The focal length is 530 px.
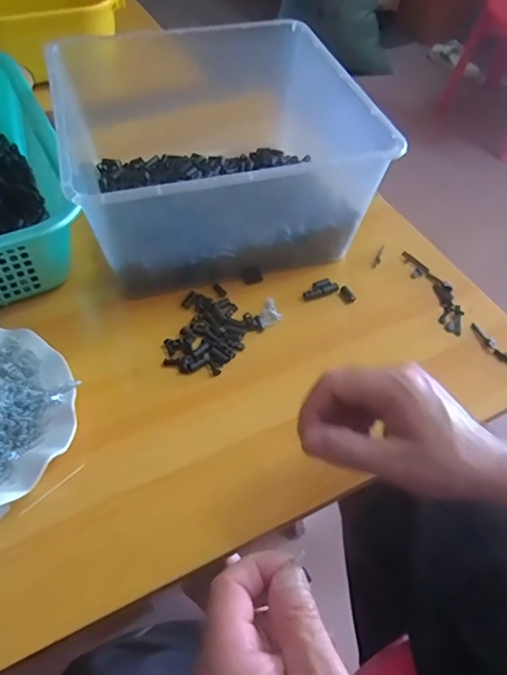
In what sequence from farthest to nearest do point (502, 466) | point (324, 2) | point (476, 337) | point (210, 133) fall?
point (324, 2), point (210, 133), point (476, 337), point (502, 466)

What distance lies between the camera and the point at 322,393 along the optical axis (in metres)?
0.35

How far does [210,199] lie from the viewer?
0.45 metres

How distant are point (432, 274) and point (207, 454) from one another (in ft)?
1.01

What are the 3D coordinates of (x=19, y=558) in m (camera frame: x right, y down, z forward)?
(-0.171, 0.162, 0.390)

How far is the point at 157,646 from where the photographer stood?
0.41 metres

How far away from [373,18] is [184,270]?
165.4cm

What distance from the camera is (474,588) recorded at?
17.52 inches

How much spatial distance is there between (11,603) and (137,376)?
0.647ft

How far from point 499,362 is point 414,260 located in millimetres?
142

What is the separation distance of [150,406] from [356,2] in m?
1.75

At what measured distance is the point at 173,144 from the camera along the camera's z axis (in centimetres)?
72.8

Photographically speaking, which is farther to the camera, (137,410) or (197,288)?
(197,288)

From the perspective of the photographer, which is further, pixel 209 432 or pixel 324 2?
pixel 324 2

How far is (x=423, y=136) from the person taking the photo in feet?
6.08

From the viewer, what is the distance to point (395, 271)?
1.883ft

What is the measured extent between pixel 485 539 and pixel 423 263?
27.9 centimetres

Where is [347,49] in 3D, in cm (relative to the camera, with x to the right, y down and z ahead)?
(32.7, -100.1, 185.4)

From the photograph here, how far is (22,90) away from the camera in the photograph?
1.954 ft

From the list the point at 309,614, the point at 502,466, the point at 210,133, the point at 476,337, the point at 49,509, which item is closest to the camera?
the point at 309,614

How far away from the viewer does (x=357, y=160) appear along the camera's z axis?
0.54 metres

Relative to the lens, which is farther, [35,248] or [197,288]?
[197,288]

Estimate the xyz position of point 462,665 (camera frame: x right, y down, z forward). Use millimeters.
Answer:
(171, 268, 436)
